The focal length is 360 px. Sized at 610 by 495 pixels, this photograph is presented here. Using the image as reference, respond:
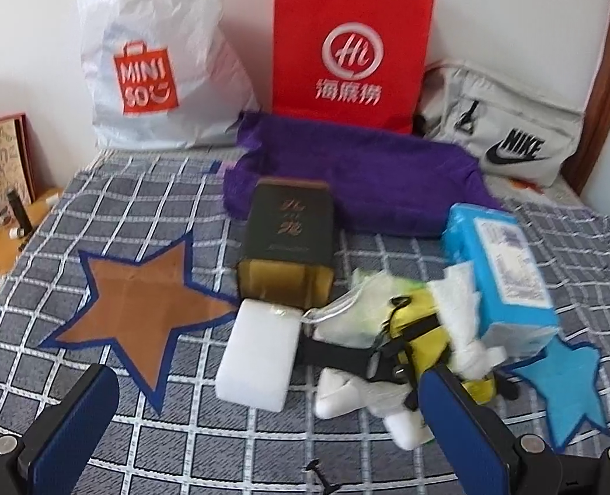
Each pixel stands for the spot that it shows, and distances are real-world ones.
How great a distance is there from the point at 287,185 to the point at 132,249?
0.576 ft

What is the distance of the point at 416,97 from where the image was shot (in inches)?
20.01

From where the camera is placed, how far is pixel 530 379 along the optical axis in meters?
0.281

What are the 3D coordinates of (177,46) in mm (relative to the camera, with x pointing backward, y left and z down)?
(-365, 148, -247)

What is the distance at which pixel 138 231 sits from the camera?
0.374 metres

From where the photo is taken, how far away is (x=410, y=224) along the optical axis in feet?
1.300

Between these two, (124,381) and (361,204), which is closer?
(124,381)

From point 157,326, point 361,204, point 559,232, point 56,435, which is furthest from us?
point 559,232

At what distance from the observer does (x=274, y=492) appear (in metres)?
0.202

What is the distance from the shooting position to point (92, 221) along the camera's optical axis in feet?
1.231

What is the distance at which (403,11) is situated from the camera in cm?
41.5

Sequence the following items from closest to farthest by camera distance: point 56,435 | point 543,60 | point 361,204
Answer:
point 56,435 < point 361,204 < point 543,60

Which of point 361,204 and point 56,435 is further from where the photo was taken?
point 361,204

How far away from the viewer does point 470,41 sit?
53.8 centimetres

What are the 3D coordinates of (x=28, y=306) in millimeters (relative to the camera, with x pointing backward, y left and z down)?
(-268, 266, 55)

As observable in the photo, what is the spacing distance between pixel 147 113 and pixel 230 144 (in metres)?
0.135

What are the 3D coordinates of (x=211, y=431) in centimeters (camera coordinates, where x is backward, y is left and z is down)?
(-22.9, 6.6, 13.3)

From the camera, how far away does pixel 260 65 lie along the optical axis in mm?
562

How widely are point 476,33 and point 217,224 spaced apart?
1.904 ft

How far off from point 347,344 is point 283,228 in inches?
4.37

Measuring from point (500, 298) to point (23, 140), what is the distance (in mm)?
898

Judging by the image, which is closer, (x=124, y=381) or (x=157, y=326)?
(x=124, y=381)

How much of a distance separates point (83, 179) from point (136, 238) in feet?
0.524
